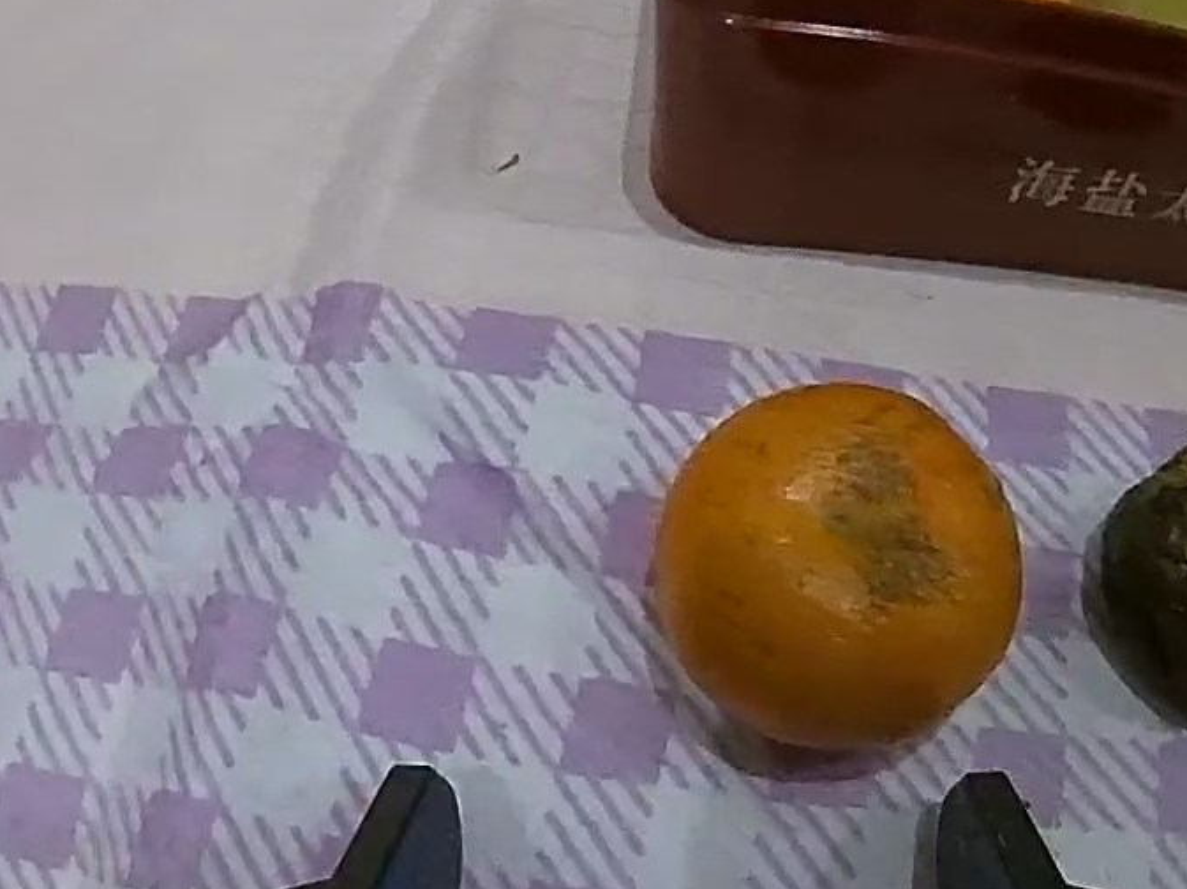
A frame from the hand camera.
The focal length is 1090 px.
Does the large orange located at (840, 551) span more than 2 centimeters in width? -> yes
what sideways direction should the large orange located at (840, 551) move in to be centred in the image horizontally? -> left
